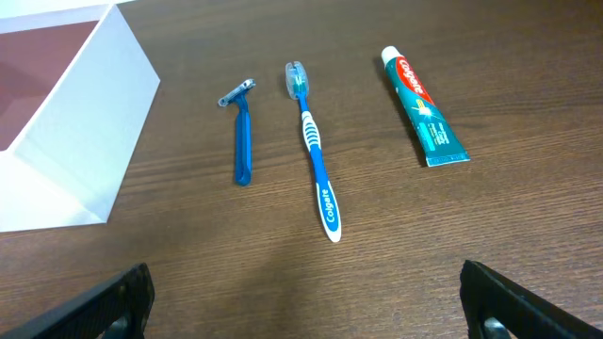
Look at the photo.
- If the arm picks up objects in order from the left of the image to the right, which does it grab first, the toothpaste tube or the handle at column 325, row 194?
- The handle.
- If the image is turned a quarter turn counterclockwise, does the toothpaste tube end up higher or lower than the handle?
- Higher.
